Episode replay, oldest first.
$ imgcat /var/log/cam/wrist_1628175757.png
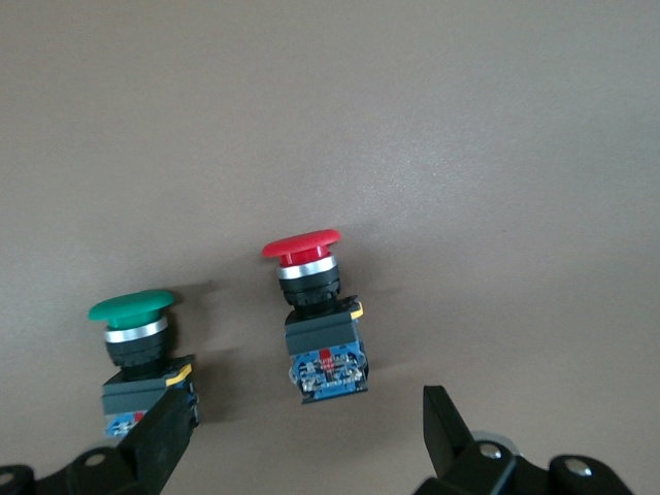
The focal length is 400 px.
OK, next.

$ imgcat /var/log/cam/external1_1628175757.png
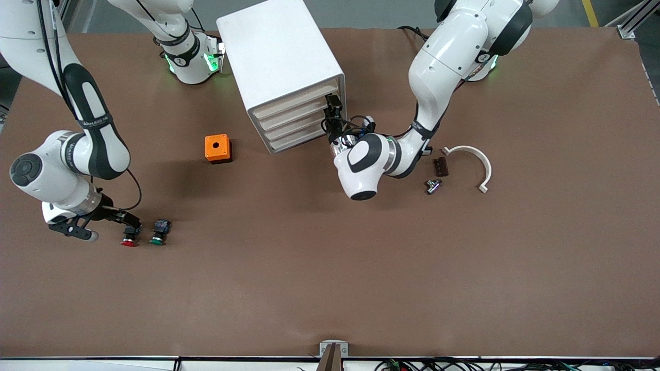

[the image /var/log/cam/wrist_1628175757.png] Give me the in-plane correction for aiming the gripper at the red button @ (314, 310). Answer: 0.1 in right, then 1.0 in up
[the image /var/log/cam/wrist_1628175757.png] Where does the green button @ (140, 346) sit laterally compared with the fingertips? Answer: 3.3 in left
